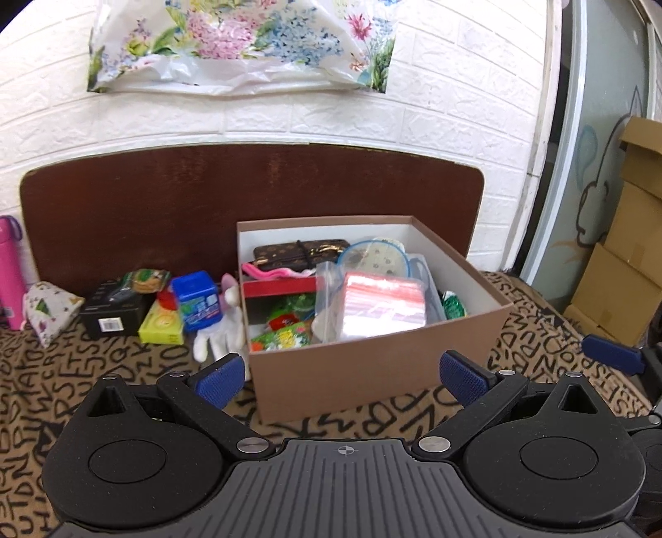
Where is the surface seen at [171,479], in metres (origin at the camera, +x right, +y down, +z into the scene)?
(-0.034, 0.039, 0.045)

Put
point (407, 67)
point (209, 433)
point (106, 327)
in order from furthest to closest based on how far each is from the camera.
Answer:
point (407, 67)
point (106, 327)
point (209, 433)

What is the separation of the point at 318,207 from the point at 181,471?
453 mm

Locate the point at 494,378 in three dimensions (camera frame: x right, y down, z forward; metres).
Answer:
(0.053, 0.034, 0.095)

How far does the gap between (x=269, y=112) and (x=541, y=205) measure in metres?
0.729

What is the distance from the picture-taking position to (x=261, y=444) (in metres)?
0.061

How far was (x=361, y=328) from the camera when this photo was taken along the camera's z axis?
0.307 meters

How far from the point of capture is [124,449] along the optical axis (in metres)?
0.049

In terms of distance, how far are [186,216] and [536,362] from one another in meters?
0.586

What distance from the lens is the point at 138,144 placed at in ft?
1.134

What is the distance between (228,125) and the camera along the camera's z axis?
0.389 meters

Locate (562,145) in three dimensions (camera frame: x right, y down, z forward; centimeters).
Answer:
(58.9, -36.7, 62.2)

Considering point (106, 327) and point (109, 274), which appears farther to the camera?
point (109, 274)

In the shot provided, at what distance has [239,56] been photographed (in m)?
0.310

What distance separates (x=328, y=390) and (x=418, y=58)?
21.07 inches

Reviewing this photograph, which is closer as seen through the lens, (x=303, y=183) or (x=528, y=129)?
(x=303, y=183)

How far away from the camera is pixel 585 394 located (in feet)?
0.232

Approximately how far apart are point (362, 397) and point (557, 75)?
33.35 inches

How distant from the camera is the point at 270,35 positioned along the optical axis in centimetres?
31.1

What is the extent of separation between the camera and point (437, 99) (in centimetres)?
47.9

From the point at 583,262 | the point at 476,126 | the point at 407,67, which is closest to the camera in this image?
the point at 407,67

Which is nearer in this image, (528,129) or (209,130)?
(209,130)

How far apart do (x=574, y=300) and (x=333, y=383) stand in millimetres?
1162
